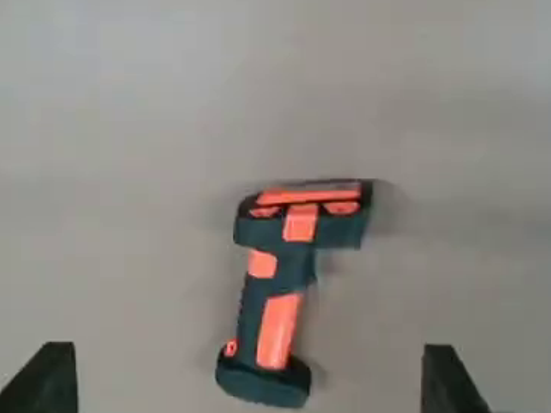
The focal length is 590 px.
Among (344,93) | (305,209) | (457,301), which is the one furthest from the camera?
(457,301)

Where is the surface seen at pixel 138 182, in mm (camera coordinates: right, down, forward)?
(-115, -21, 494)

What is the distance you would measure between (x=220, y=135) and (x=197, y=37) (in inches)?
3.18

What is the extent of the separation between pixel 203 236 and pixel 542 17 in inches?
12.59

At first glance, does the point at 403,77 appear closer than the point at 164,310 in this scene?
Yes

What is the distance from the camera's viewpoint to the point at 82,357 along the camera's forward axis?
0.54 m

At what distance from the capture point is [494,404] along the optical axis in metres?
0.51

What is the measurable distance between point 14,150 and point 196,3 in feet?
0.65

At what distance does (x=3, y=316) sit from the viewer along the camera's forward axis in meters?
0.53

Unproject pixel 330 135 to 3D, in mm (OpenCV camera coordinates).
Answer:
(44, -58, 469)

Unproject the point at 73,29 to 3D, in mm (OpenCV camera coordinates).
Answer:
(-164, -144, 469)

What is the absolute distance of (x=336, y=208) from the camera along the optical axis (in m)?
0.43

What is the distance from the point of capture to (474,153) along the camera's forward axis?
0.46 meters

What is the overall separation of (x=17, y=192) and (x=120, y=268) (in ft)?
0.36

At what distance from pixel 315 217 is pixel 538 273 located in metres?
0.20

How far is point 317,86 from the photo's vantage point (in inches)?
18.14

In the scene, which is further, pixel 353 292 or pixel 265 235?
pixel 353 292

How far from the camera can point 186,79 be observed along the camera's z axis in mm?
470

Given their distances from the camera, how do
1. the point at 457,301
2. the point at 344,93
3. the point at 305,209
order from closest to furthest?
the point at 305,209 < the point at 344,93 < the point at 457,301

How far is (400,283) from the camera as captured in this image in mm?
492

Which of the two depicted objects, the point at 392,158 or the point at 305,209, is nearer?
the point at 305,209

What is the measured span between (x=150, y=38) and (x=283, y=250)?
0.20 m

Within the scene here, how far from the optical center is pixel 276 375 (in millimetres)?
487
